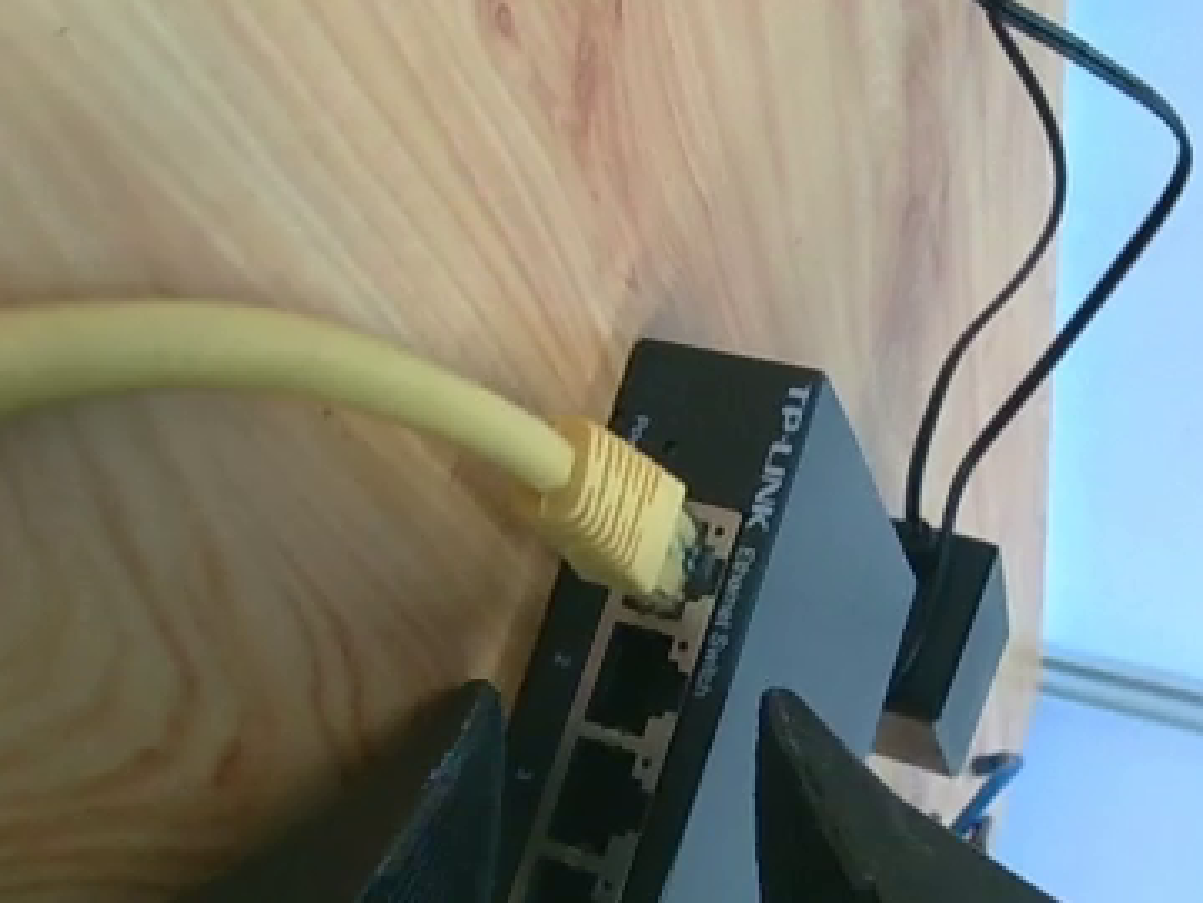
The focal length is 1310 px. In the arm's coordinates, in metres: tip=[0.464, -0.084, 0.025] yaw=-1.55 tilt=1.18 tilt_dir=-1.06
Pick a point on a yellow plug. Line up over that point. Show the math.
Yellow plug: pixel (619, 530)
Spot straight below the gripper: (621, 737)
Offset right in the image ≈ -0.002 m
Offset up in the image ≈ 0.026 m
Image right, in the arm's axes = (cos(yaw), sin(yaw)) = (cos(-1.55), sin(-1.55)) = (0.021, -1.000)
Image up, in the arm's axes = (-sin(yaw), cos(yaw)) = (1.000, 0.021)
Move = offset right * image right + offset up * image up = -0.002 * (0.021, -1.000) + 0.026 * (1.000, 0.021) = (0.026, 0.003) m
New position = tip + move = (0.464, -0.084) + (0.026, 0.003) = (0.490, -0.081) m
Distance to move = sqrt(0.026^2 + 0.003^2) = 0.026 m
Lined up to begin with (within 0.02 m)? 0.026 >= 0.02, so no
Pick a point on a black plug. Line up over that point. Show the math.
Black plug: pixel (954, 640)
Spot straight below the gripper: (621, 737)
Offset right in the image ≈ 0.151 m
Offset up in the image ≈ -0.055 m (measured parallel to the ground, though from here the point appears above the landing spot)
Image right, in the arm's axes = (cos(yaw), sin(yaw)) = (cos(-1.55), sin(-1.55)) = (0.021, -1.000)
Image up, in the arm's axes = (-sin(yaw), cos(yaw)) = (1.000, 0.021)
Move = offset right * image right + offset up * image up = 0.151 * (0.021, -1.000) + (-0.055) * (1.000, 0.021) = (-0.052, -0.152) m
New position = tip + move = (0.464, -0.084) + (-0.052, -0.152) = (0.412, -0.236) m
Distance to move = sqrt((-0.052)^2 + (-0.152)^2) = 0.161 m
Lined up to begin with (within 0.02 m)? 0.161 >= 0.02, so no
